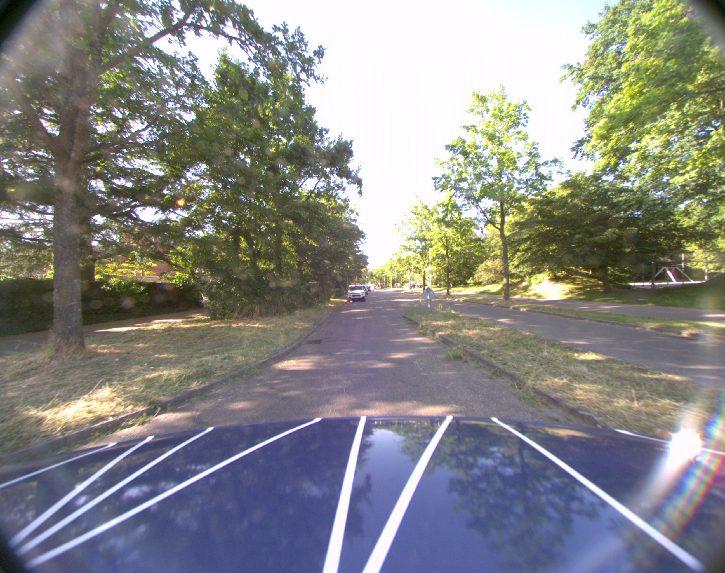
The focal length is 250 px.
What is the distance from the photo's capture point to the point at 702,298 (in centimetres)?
1302

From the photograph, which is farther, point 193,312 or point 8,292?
point 193,312

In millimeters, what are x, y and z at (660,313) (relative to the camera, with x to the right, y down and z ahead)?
(12968, 1036, 11120)

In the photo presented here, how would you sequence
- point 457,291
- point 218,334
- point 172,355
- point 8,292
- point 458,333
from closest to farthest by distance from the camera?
point 172,355 < point 458,333 < point 218,334 < point 8,292 < point 457,291

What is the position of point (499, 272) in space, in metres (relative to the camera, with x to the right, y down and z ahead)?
(17.14, -2.16, 32.15)

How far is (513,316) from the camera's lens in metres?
12.4

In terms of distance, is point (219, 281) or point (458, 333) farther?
point (219, 281)

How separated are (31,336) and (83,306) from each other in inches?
157

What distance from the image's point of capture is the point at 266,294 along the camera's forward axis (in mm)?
11255

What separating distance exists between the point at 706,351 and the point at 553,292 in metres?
17.9

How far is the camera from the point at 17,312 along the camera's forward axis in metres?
10.3

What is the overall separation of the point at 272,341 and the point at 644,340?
34.6 ft

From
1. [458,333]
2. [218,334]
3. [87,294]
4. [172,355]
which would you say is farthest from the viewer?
[87,294]

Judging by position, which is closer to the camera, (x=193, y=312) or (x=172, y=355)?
(x=172, y=355)

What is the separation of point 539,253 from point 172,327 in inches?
969

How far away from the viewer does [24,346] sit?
7956mm

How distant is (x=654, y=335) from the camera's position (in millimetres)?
7825

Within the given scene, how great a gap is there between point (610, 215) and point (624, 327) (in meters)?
11.8

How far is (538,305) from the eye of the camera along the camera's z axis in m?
16.4

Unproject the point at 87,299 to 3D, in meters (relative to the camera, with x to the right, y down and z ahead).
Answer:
(-14.54, 0.53, 13.41)

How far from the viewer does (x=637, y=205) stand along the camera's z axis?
12.4 meters

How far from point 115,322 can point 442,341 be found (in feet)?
51.7

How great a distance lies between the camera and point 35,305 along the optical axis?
439 inches
